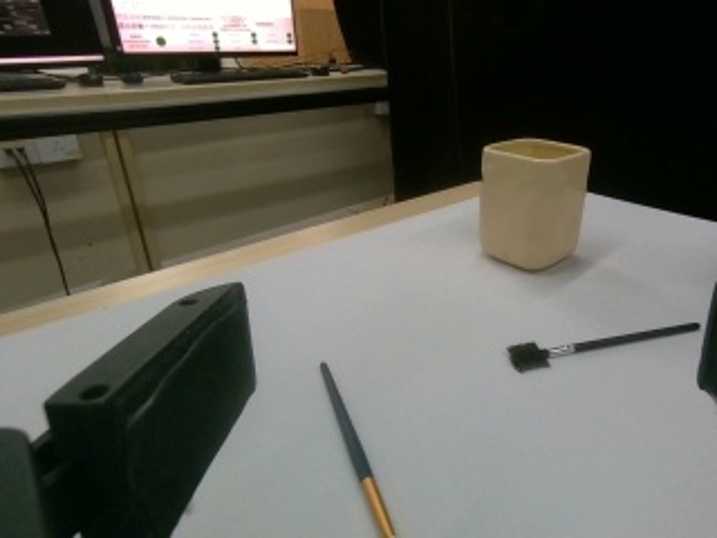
Prompt: I'm curious how wide the cream square cup is. Measure in inches. Answer in a sentence.
Response: The cream square cup has a width of 4.0 inches.

Prompt: From the camera, how far is the cream square cup? Measure in inches. Answer in a sentence.
Response: Measured from the camera, the cream square cup is 17.1 inches away.

